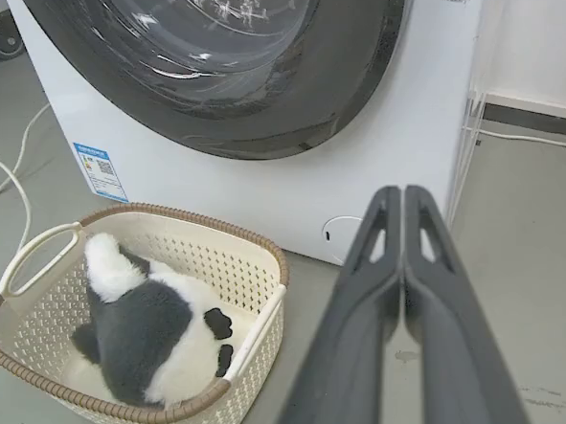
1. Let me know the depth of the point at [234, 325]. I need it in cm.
66.0
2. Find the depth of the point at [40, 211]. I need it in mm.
938
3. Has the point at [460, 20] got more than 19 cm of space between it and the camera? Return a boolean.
true
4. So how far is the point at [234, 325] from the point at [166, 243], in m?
0.148
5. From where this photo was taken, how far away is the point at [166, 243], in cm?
70.1
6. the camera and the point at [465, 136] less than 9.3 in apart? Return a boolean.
false
